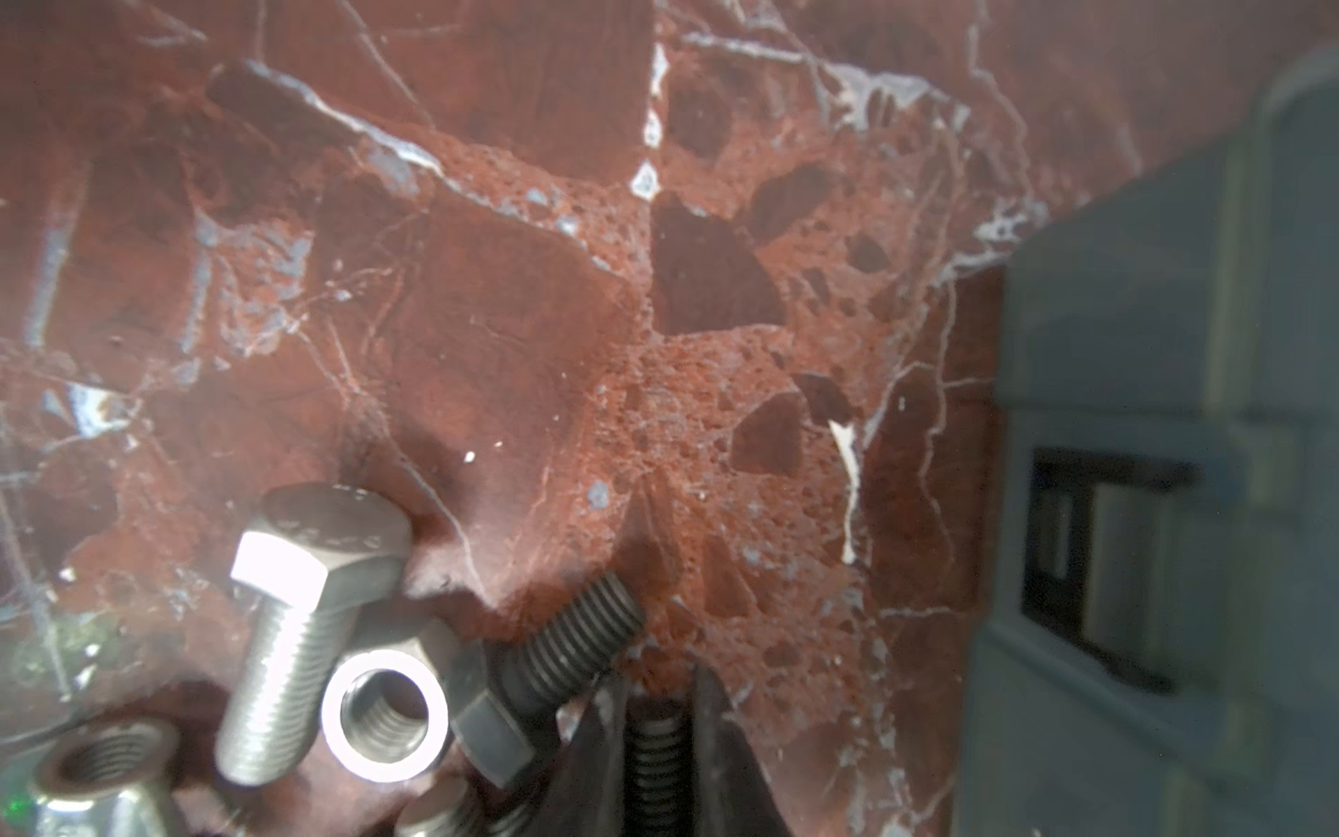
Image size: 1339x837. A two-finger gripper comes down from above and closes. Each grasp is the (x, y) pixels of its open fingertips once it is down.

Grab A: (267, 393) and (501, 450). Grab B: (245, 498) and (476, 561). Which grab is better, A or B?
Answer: B

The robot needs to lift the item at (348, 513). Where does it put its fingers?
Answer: [[328, 623], [389, 443]]

